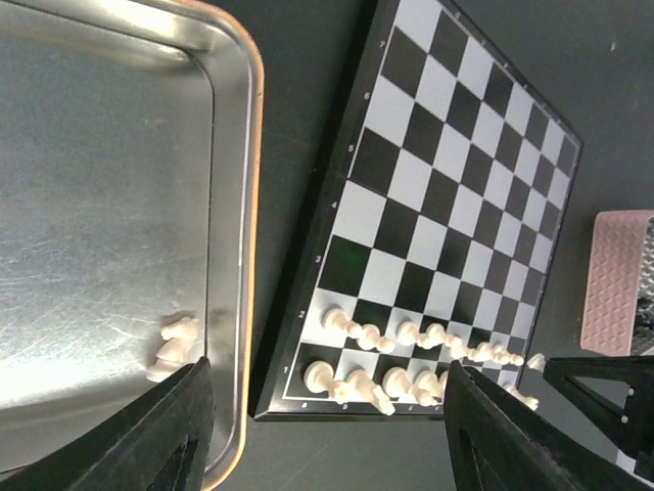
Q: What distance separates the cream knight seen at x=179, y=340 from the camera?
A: It's about 19.0 cm away.
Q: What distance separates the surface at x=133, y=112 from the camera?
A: It's about 17.1 cm away.
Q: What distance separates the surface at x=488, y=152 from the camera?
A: It's about 29.9 cm away.
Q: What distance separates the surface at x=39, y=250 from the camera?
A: It's about 15.8 cm away.
